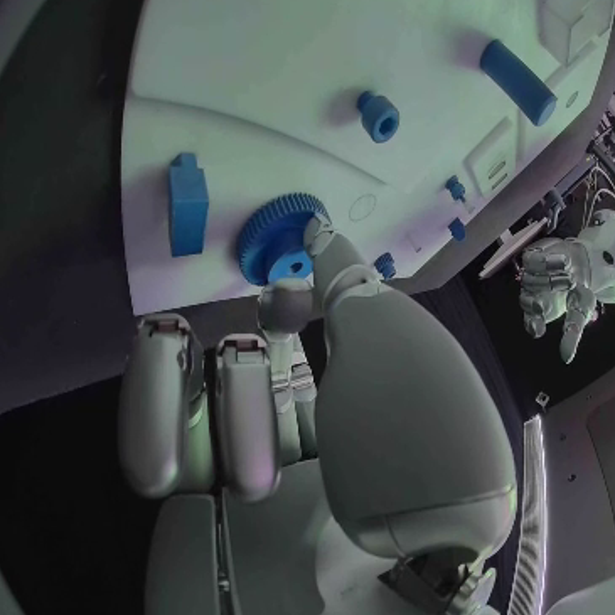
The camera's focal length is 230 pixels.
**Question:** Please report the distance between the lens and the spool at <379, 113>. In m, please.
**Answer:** 0.068 meters.

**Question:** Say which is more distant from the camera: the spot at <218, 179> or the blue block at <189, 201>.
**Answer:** The spot at <218, 179>.

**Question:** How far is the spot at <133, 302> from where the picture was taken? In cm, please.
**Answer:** 12.0 centimeters.

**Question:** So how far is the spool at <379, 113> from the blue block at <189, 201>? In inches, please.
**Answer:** 2.7 inches.

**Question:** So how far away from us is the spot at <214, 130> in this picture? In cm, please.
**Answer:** 7.3 centimeters.

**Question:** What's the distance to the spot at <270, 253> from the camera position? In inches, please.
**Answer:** 4.8 inches.

